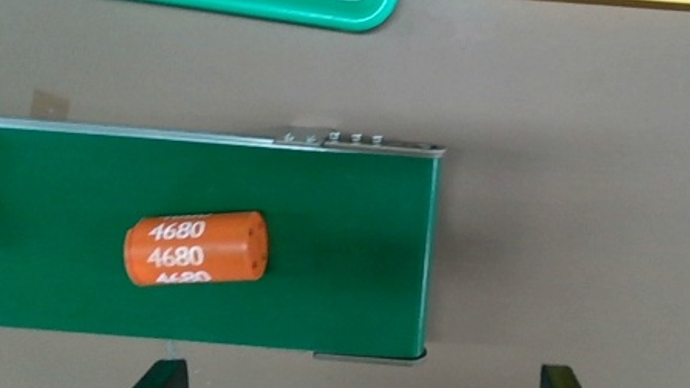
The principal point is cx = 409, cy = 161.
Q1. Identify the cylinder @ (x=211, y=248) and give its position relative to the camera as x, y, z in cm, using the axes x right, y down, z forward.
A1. (-12.5, 5.5, 37.8)

